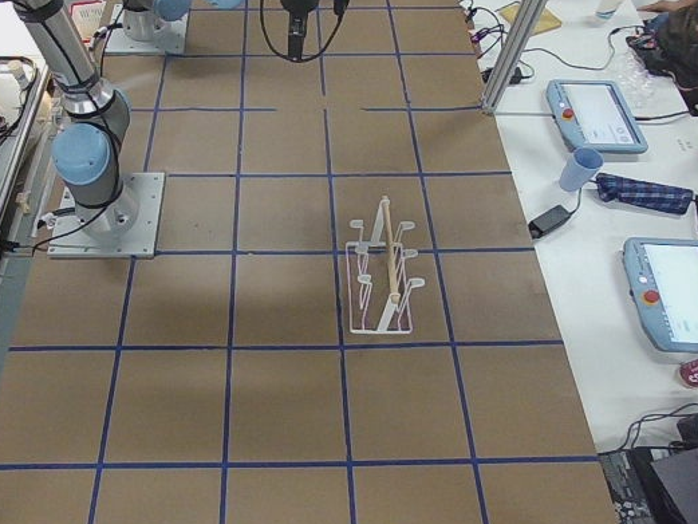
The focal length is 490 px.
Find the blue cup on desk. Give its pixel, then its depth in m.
(583, 164), 1.303 m
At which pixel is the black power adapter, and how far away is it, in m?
(557, 213), 1.300 m
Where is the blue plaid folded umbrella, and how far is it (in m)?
(614, 189), 1.324 m
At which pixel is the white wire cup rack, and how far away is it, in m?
(379, 291), 1.112 m
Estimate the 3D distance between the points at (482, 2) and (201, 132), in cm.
120.6
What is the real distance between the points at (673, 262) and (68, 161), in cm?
142.2
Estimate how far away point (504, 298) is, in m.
1.113
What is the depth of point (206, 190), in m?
1.270
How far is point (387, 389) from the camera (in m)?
1.013
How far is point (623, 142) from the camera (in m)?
1.405
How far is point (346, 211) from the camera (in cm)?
123.4
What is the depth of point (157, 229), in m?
1.204
